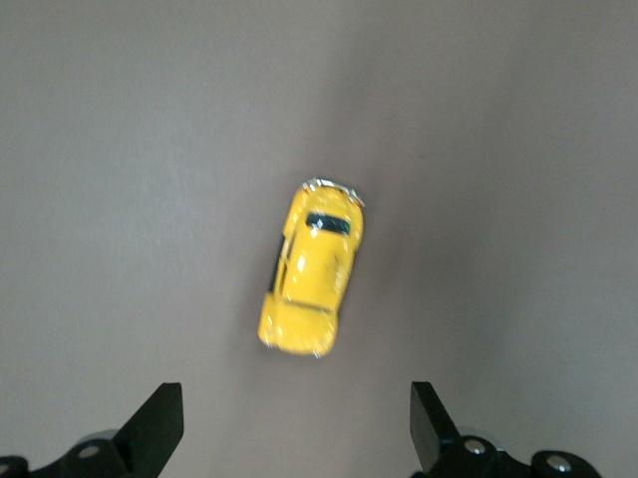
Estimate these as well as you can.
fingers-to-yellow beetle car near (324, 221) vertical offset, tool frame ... up: 2.7 inches
